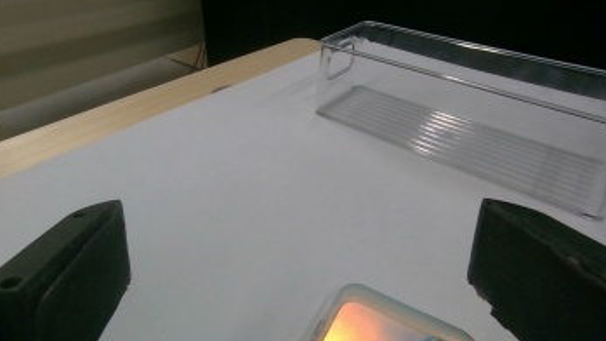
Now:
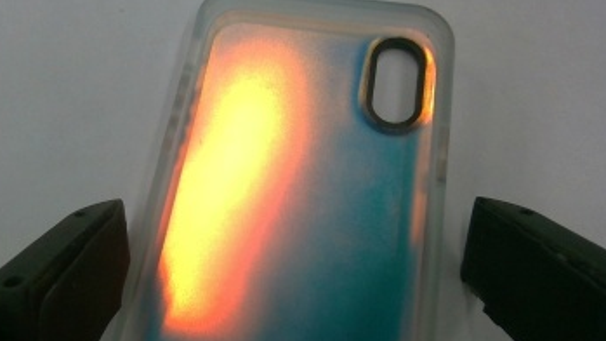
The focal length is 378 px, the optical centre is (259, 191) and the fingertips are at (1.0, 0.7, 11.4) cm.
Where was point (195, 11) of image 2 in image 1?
[335, 289]
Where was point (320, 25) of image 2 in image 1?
[403, 319]
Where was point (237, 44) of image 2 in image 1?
[353, 314]
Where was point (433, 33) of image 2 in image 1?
out of view
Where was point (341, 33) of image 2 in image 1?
[414, 328]
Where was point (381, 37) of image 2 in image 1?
[438, 339]
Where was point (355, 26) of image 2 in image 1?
[422, 327]
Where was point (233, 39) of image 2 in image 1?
[351, 310]
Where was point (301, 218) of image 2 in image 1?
out of view
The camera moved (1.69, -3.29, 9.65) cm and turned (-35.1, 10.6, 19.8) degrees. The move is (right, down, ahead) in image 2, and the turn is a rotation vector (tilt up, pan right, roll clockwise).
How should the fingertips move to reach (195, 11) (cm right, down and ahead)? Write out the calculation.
In image 1: (335, 289)
Lens distortion: small
With the camera's turn undone = (335, 289) rotated by (35.1, -10.6, -19.8) degrees = (253, 33)
Shift in x = 253 - 195 = 58 px
Pixels from centre = 253 - 259 = -6 px
Depth = (focal length * move right - pixels from centre * move ahead) / shift = (378 * 1.69 - (-6) * 9.65) / 58 = (638.82 - (-57.9)) / 58 = 696.72 / 58 = 12.0 cm
Right of the camera = (x - centre x) * depth / focal length = (195 - 259) * 12.0 / 378 = -2.0 cm
Down from the camera = (y - centre y) * depth / focal length = (11 - 191) * 12.0 / 378 = -5.7 cm
From the fingertips = (right, down, depth) - fingertips = (-2.0, -5.7, 12.0) - (1.0, 0.7, 11.4) = (-3.0, -6.4, 0.6) cm
Between the fingers? no
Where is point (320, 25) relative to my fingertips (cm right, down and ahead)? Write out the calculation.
In image 1: (403, 319)
Lens distortion: small, but the point shifts too little to triangulate reliably
Estimated depth ≈ 12.0 cm
Right of the camera = (x - centre x) * depth / focal length = (320 - 259) * 12.0 / 378 = 1.9 cm
Down from the camera = (y - centre y) * depth / focal length = (25 - 191) * 12.0 / 378 = -5.3 cm
From the fingertips = (right, down, depth) - fingertips = (1.9, -5.3, 12.0) - (1.0, 0.7, 11.4) = (0.9, -6.0, 0.6) cm
Between the fingers? no
